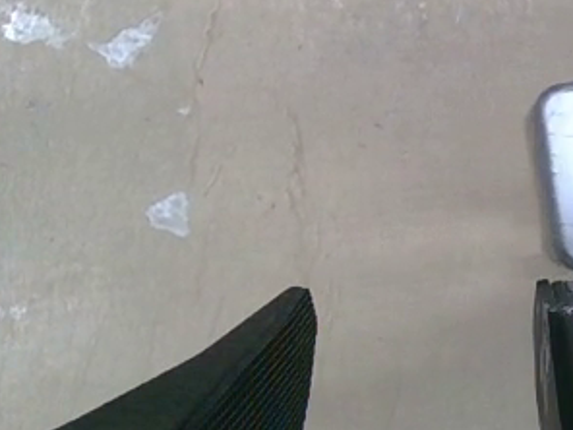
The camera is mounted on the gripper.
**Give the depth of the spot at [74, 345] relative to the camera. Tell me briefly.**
The depth of the spot at [74, 345] is 13.3 in.

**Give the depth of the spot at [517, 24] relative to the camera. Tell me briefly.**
The depth of the spot at [517, 24] is 14.3 in.

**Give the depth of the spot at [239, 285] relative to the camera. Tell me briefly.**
The depth of the spot at [239, 285] is 13.5 in.

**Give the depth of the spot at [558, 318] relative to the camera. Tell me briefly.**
The depth of the spot at [558, 318] is 4.9 in.

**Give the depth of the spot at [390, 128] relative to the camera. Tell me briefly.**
The depth of the spot at [390, 128] is 13.9 in.

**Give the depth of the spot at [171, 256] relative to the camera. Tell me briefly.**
The depth of the spot at [171, 256] is 13.5 in.

